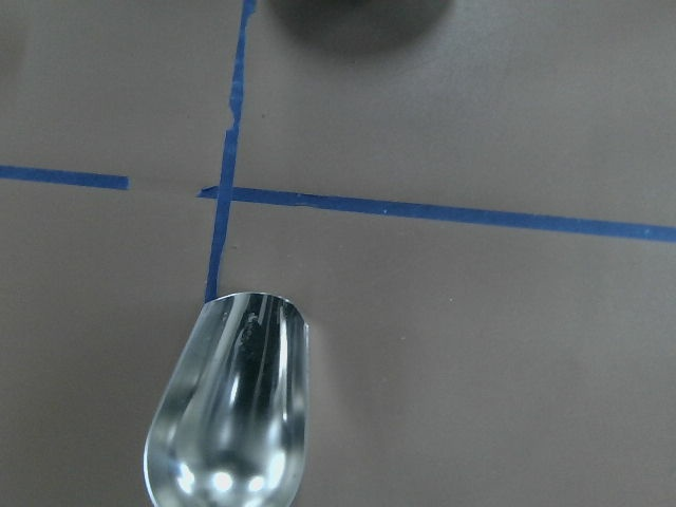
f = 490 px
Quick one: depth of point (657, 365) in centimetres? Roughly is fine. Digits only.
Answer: 31
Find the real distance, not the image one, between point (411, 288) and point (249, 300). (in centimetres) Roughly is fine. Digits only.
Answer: 11
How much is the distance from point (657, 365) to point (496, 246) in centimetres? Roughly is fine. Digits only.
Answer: 13
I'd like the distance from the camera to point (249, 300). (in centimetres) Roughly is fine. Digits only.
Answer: 33
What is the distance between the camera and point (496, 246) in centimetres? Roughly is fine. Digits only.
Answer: 33
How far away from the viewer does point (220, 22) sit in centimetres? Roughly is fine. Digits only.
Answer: 35
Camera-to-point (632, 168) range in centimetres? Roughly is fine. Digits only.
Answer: 32
